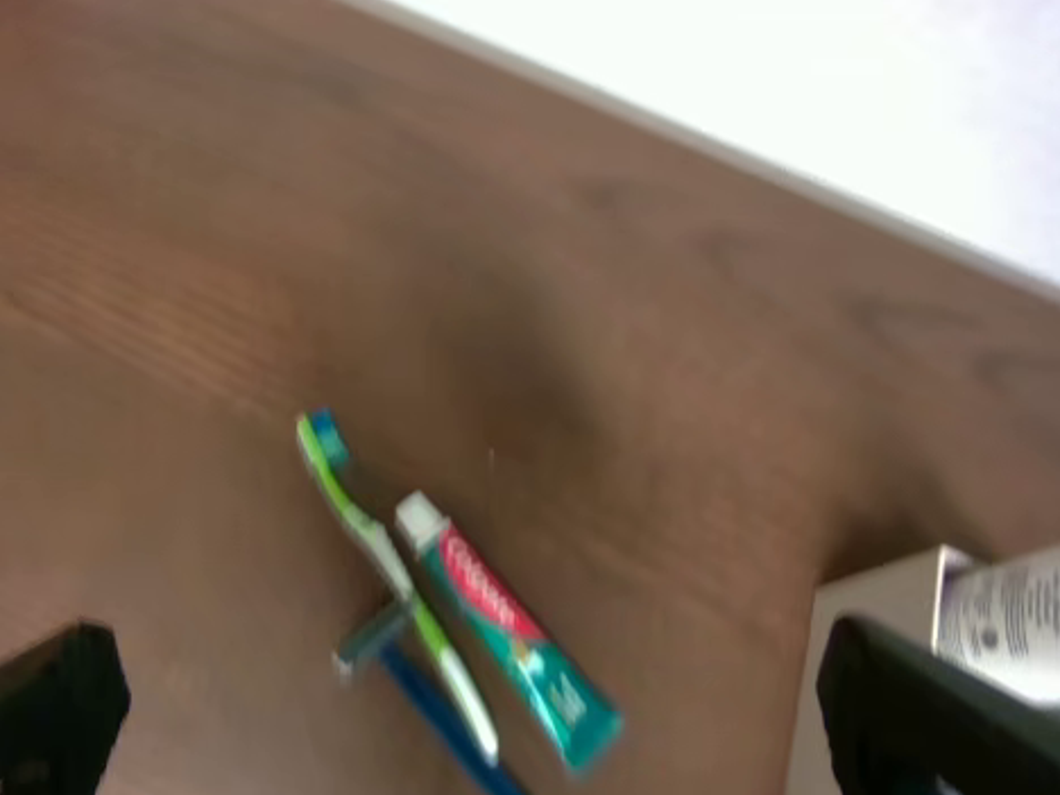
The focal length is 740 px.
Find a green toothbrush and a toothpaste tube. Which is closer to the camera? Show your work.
Green toothbrush: at (325, 451), depth ≈ 37.6 cm
Toothpaste tube: at (580, 723), depth ≈ 33.8 cm
Comparison: 33.8 < 37.6
Answer: toothpaste tube
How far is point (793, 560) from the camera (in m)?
0.404
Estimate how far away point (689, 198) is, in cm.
51.7
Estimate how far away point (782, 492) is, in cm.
42.3
